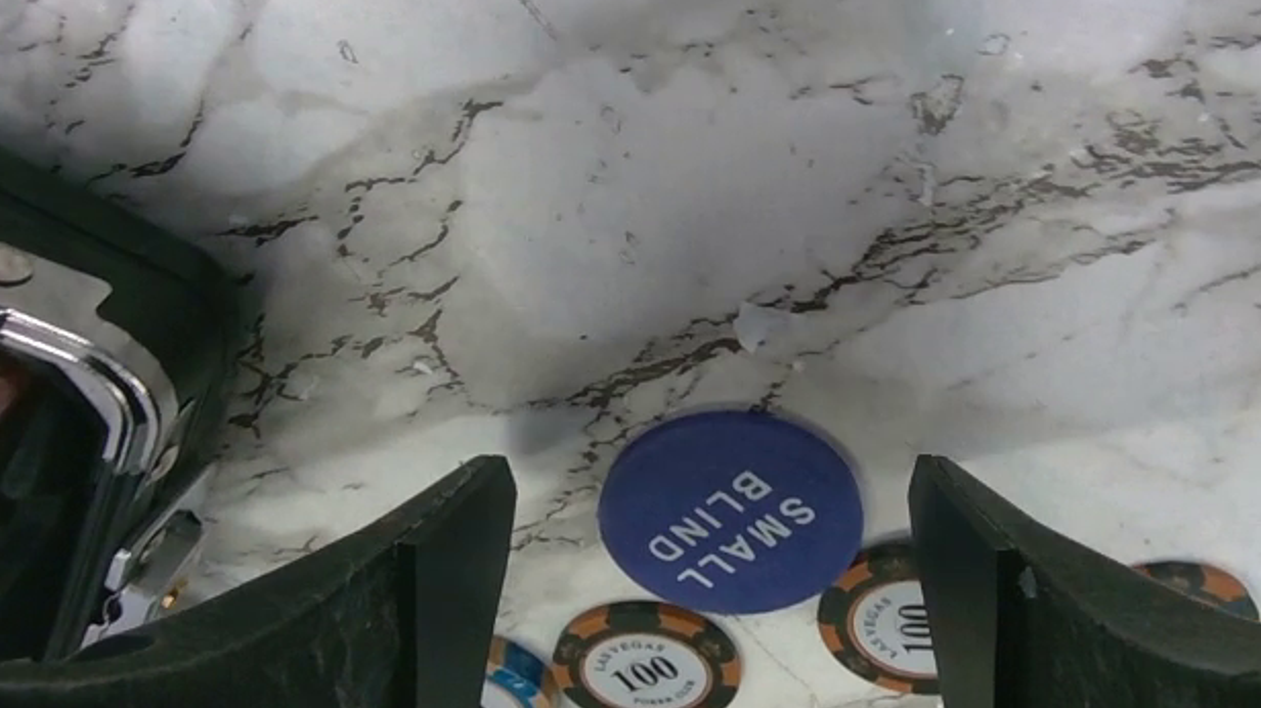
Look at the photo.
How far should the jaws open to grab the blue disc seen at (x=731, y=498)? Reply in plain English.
Width-wise, the blue disc seen at (x=731, y=498) comes in at 1.9in.

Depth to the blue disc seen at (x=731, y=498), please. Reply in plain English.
The blue disc seen at (x=731, y=498) has a depth from the camera of 6.2in.

